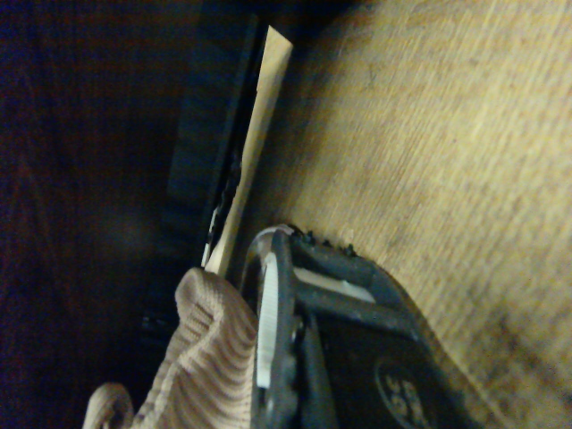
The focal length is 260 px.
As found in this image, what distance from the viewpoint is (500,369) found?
0.04 m

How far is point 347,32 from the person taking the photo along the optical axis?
0.14 metres

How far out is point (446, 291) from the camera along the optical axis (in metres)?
0.06

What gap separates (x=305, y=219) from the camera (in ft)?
0.45

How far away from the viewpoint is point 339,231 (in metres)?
0.10

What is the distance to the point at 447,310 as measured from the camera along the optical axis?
5.6 cm

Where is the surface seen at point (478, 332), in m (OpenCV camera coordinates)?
(0.041, 0.027, 0.049)

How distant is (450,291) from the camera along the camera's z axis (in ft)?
0.18

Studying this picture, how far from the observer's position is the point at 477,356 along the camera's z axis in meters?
0.05

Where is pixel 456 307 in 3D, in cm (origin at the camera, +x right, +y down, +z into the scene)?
(4.0, 2.5, 5.4)

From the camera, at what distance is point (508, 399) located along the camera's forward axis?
4.2 cm
